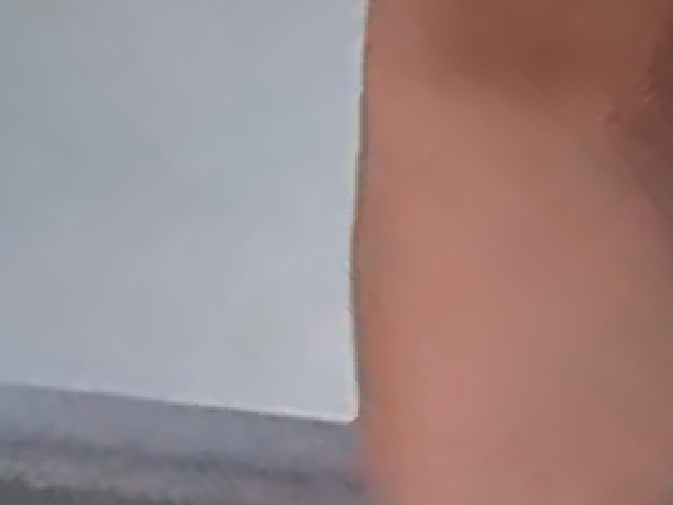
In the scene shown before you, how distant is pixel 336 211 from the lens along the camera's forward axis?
235.0 cm

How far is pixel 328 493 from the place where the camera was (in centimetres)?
52.7

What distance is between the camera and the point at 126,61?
1984 mm

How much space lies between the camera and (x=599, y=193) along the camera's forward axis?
0.365m

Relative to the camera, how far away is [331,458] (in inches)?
20.71

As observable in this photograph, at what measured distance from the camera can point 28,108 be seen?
5.983 feet

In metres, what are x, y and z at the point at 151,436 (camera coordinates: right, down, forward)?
(-0.060, 0.059, 0.522)

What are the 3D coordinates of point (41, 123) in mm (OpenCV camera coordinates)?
(-337, -148, 1847)

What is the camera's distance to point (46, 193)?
6.145 feet

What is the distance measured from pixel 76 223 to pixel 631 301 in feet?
5.193

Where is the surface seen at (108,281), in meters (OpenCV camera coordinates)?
(-0.279, 0.035, 1.983)

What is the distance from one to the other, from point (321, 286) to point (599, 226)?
1871 millimetres

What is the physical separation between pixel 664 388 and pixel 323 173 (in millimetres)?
1949

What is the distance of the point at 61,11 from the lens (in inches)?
73.18

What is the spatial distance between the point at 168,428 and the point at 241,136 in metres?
1.692

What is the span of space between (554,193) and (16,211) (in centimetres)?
154.8

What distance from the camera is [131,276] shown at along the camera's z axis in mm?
2015

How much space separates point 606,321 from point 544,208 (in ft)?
0.103
